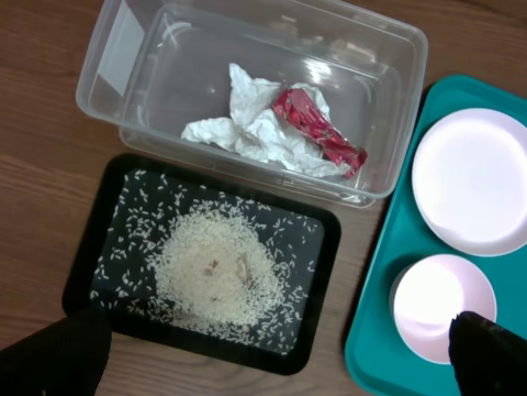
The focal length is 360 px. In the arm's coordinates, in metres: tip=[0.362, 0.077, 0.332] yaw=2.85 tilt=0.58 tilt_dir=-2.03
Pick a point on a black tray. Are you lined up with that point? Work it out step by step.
Black tray: pixel (314, 243)
Going straight down, the gripper lands at: (249, 258)
Gap right in the image ≈ 0.078 m
Gap up in the image ≈ 0.017 m
Image right, in the arm's axes = (cos(yaw), sin(yaw)) = (cos(2.85), sin(2.85)) = (-0.958, 0.287)
Image up, in the arm's axes = (-sin(yaw), cos(yaw)) = (-0.287, -0.958)
Move = gap right × image right + gap up × image up = 0.078 × (-0.958, 0.287) + 0.017 × (-0.287, -0.958) = (-0.080, 0.006) m
Target = tip + move = (0.362, 0.077) + (-0.080, 0.006) = (0.282, 0.083) m
Length of the move = √((-0.080)² + 0.006²) = 0.080 m
Lined up (within 0.02 m)? 0.080 ≥ 0.02, so no
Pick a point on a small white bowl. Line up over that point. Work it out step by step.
Small white bowl: pixel (440, 287)
Going straight down, the gripper lands at: (249, 258)
Gap right in the image ≈ 0.240 m
Gap up in the image ≈ -0.037 m
Image right, in the arm's axes = (cos(yaw), sin(yaw)) = (cos(2.85), sin(2.85)) = (-0.958, 0.287)
Image up, in the arm's axes = (-sin(yaw), cos(yaw)) = (-0.287, -0.958)
Move = gap right × image right + gap up × image up = 0.240 × (-0.958, 0.287) + (-0.037) × (-0.287, -0.958) = (-0.219, 0.104) m
Target = tip + move = (0.362, 0.077) + (-0.219, 0.104) = (0.143, 0.181) m
Length of the move = √((-0.219)² + 0.104²) = 0.242 m
Lined up to begin with (within 0.02 m)? 0.242 ≥ 0.02, so no
